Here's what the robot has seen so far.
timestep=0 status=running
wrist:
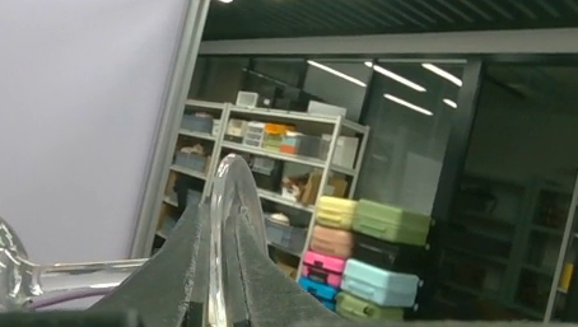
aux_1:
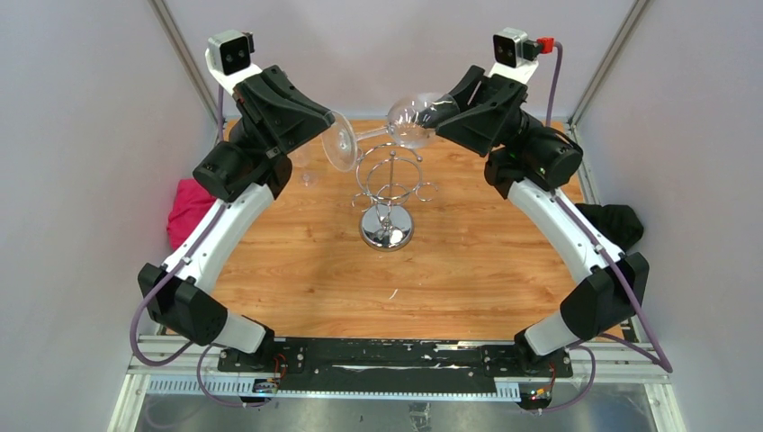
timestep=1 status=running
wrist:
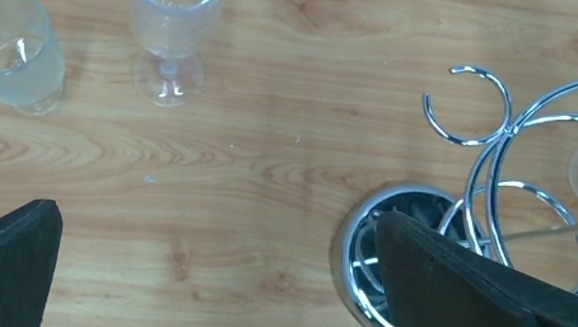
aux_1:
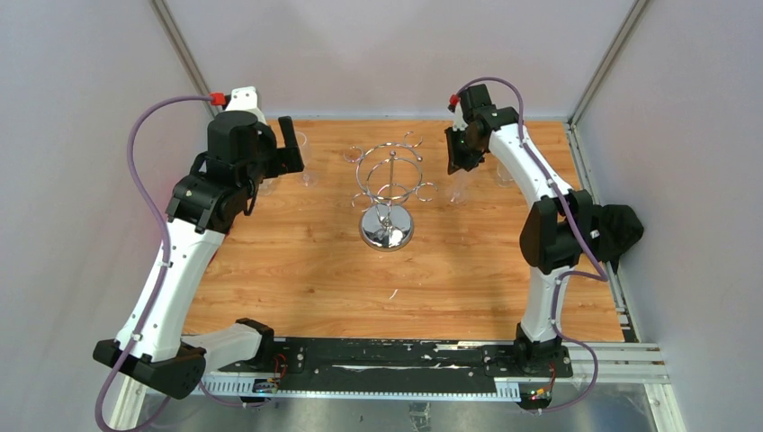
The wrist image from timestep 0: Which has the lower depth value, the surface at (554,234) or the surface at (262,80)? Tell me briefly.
The surface at (554,234), it seems.
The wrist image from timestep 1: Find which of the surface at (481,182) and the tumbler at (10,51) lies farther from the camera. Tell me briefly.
The surface at (481,182).
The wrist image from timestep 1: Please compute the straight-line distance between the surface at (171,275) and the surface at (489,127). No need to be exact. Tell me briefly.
Estimated: 1 ft.
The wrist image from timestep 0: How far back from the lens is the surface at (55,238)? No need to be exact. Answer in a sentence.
It's roughly 3 ft from the lens.
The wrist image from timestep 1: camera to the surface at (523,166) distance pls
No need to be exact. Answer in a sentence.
I'd say 2 ft.
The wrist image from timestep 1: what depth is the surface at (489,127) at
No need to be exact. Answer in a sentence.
That's 2 ft.
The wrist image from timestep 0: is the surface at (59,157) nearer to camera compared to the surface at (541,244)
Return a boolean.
true
